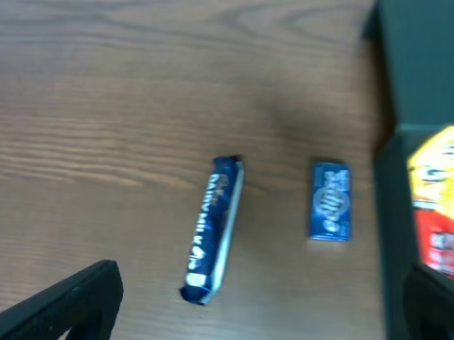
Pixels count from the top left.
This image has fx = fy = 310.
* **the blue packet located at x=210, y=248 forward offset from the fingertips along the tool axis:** 0.155 metres
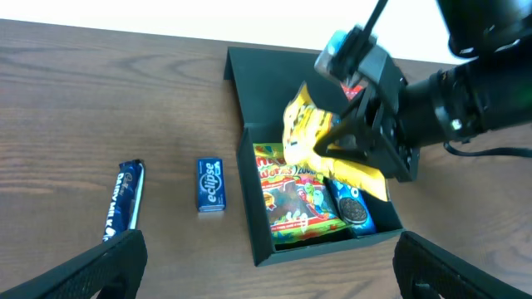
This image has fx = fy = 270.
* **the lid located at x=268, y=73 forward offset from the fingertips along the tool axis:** 0.406 metres
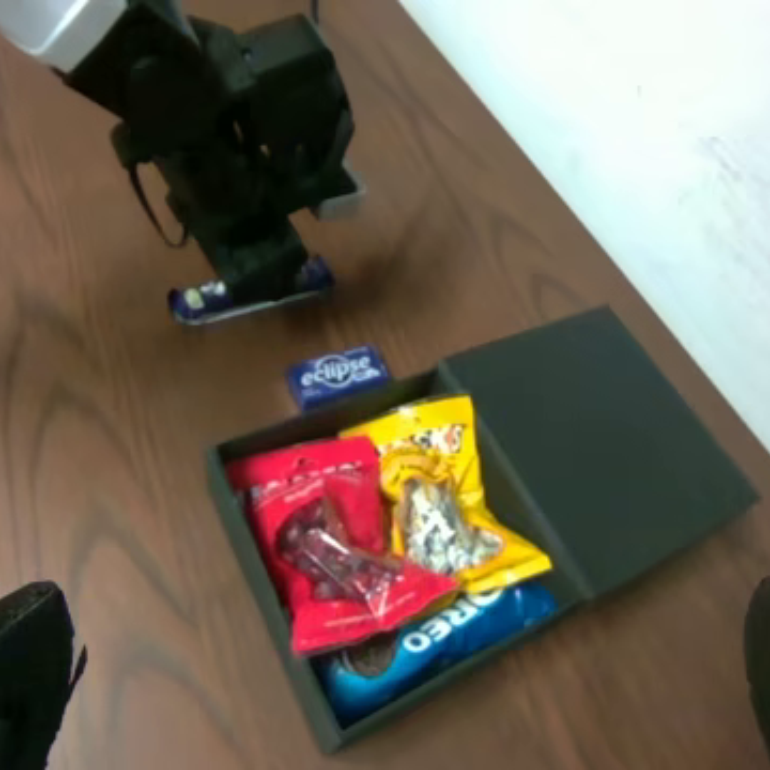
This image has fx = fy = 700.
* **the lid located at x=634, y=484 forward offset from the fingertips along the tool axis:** 0.358 metres
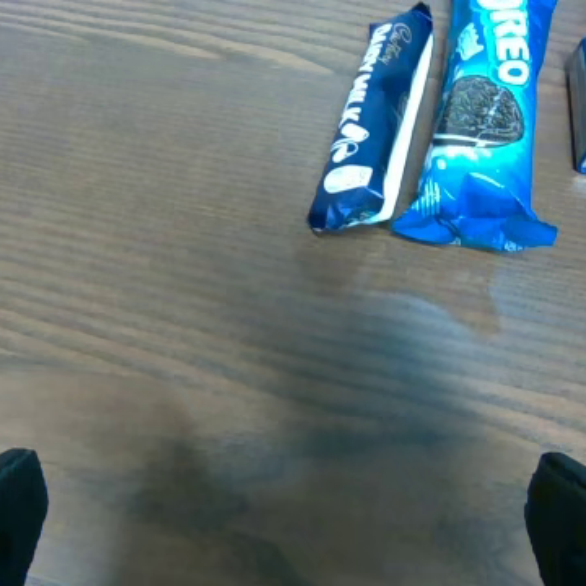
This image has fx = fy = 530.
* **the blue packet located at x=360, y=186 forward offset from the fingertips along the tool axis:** 0.135 metres
